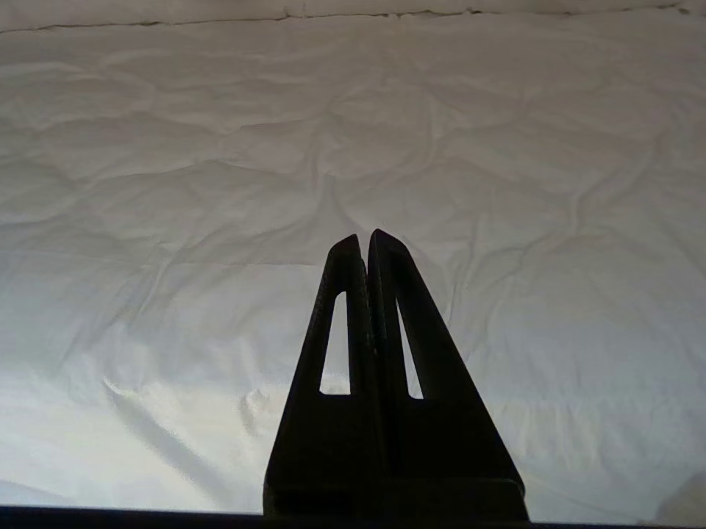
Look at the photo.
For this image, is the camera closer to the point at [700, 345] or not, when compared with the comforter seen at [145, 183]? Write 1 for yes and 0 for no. 1
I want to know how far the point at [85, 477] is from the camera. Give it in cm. 41.6 cm
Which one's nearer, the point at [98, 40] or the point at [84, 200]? the point at [84, 200]
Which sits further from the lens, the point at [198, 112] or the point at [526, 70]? the point at [526, 70]
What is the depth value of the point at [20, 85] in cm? 78.6 cm
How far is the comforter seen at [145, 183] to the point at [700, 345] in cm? 61.2 cm
